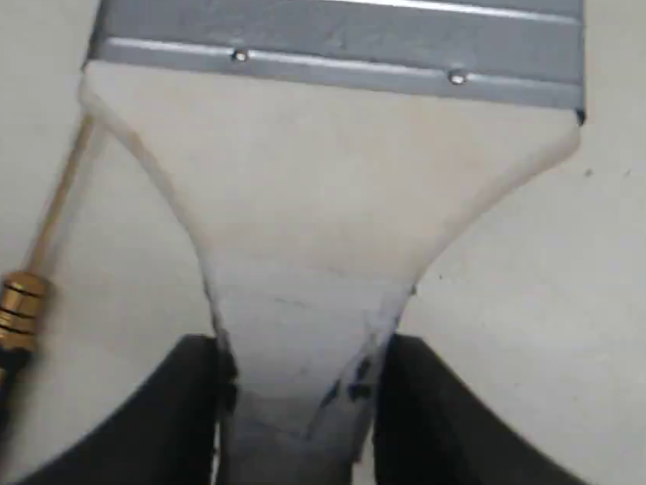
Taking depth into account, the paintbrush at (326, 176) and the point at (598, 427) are 154 mm apart.
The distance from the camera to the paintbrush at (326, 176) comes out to 100 mm.
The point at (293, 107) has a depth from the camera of 101 mm.
